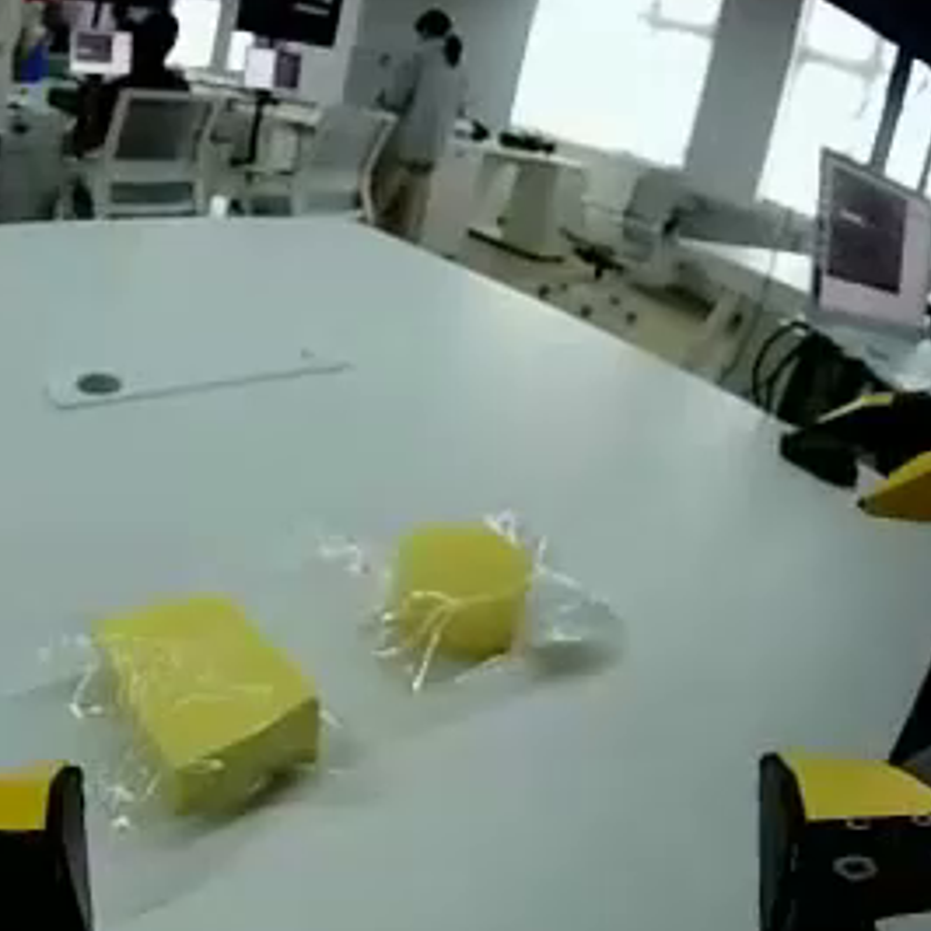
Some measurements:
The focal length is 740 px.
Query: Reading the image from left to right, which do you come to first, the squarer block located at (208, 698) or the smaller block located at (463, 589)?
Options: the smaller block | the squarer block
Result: the squarer block
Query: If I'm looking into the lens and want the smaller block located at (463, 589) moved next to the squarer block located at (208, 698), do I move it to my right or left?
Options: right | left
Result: right
